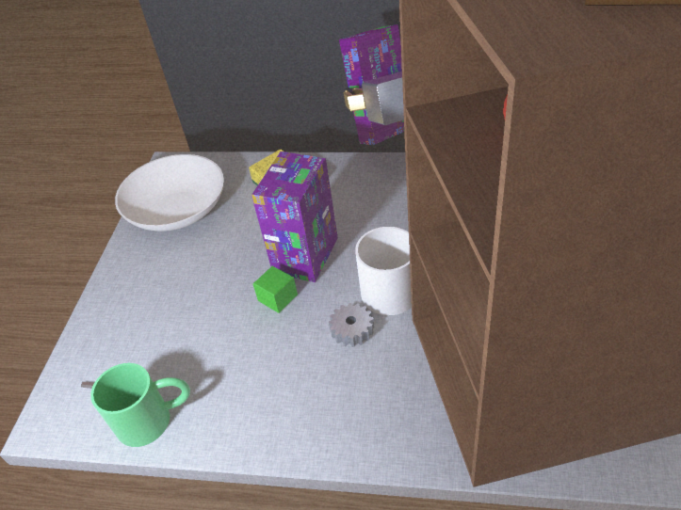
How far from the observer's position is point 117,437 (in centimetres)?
79.4

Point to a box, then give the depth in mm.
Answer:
(297, 215), 854 mm

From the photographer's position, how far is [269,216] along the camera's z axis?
87.7cm

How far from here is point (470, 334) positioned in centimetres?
64.6

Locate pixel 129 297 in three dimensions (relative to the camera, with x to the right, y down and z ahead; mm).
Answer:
(-308, 63, 966)

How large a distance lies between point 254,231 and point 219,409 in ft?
1.033

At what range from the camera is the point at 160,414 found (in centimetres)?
79.1

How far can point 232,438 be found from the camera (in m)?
0.790

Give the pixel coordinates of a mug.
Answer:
[384,284]

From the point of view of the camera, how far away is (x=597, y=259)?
1.559ft

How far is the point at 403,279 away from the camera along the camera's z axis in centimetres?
84.8

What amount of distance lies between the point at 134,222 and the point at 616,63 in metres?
0.808

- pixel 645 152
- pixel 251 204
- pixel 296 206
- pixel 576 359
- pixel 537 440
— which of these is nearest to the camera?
pixel 645 152

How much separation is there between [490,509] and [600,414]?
86.5 cm

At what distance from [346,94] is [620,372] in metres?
0.558

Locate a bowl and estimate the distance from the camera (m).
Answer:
(170, 192), 1.117 m

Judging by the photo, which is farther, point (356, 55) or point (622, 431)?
point (356, 55)

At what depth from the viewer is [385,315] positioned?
89.4cm

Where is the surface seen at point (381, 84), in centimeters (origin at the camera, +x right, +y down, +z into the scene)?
(5.5, -22.9, 88.4)

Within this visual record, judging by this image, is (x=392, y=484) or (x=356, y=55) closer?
(x=392, y=484)
